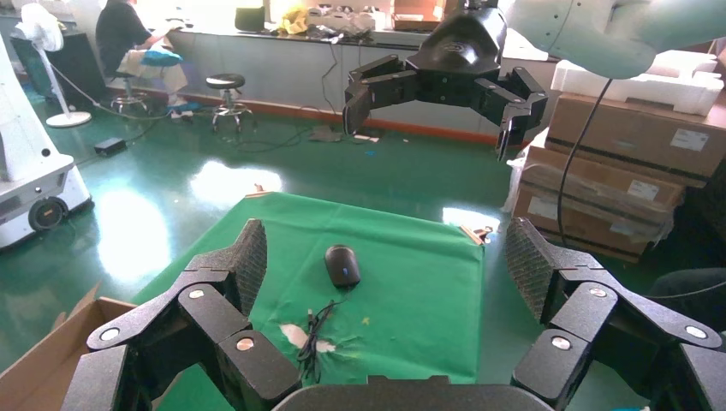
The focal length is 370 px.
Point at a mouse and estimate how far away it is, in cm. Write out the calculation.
Position in the image: (342, 265)
Opposite edges: (335, 245), (350, 289)
Span in the image = sqrt((350 - 335)^2 + (289 - 245)^2) = 46 px
Physical span: about 8.9 cm
Depth = focal length * physical span / span in the image = 370 * 8.9 / 46 = 71.6 cm
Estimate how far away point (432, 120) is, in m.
3.295
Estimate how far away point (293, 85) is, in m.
3.429
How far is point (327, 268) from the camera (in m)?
0.706
